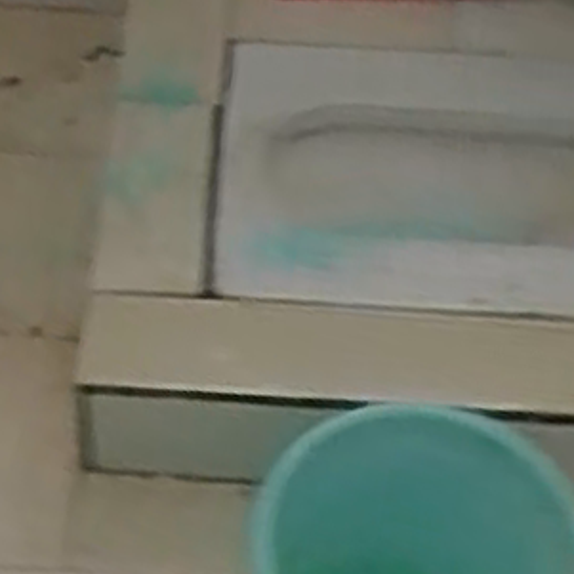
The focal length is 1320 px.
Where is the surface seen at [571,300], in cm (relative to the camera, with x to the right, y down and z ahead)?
(31.0, 1.4, 144.4)

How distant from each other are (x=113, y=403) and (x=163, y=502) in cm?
14.8

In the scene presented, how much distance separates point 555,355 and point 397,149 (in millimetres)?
407

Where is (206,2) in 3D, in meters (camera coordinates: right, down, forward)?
(-0.106, -0.377, 1.736)

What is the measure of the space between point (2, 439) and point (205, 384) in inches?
11.82

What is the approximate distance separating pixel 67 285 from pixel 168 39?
0.406 meters

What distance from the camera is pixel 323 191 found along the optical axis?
172.7 cm

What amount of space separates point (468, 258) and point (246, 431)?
0.314m

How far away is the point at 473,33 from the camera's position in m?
1.649

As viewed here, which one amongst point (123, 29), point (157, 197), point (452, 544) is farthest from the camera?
point (123, 29)

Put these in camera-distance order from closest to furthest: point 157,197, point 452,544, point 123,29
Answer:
1. point 452,544
2. point 157,197
3. point 123,29

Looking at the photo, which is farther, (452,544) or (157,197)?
(157,197)

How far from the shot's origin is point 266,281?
4.702 feet

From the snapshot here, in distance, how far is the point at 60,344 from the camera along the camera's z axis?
5.203 ft

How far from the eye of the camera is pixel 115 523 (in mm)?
1450

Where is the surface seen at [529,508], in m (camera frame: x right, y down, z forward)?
(0.231, 0.210, 1.270)

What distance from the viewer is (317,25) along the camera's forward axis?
171.4 centimetres

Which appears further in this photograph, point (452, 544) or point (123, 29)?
point (123, 29)

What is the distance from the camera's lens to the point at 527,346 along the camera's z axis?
141.5 cm

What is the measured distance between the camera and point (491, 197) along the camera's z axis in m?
1.677

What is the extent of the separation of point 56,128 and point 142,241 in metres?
0.402

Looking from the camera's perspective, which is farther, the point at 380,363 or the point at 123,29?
the point at 123,29

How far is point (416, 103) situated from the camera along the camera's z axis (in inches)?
65.83
